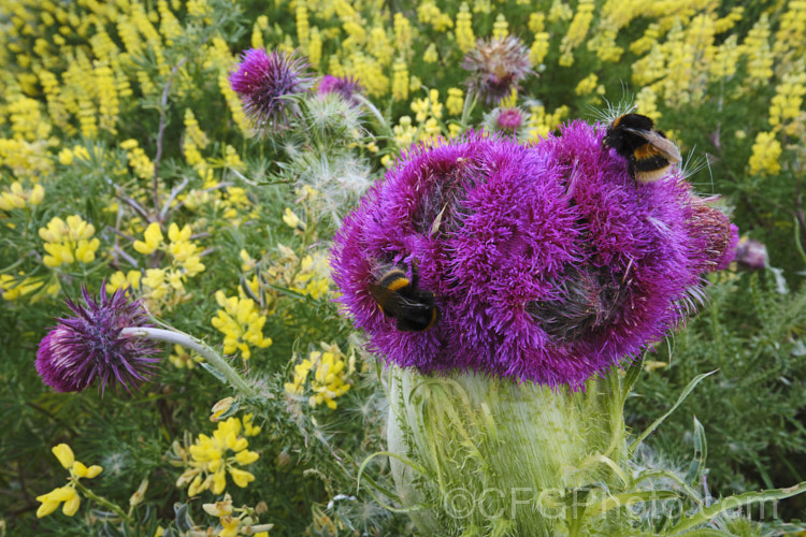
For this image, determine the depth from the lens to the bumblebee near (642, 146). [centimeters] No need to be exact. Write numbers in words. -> nineteen centimetres
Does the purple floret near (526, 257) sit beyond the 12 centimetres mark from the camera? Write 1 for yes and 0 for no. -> 1
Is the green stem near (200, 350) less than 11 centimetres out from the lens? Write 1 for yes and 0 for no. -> 0
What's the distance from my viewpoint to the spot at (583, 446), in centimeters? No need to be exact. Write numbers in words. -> twenty-one centimetres
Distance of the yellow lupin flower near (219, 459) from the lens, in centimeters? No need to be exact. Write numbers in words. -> twenty-seven centimetres
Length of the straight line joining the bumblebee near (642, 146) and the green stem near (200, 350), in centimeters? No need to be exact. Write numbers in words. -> seventeen centimetres
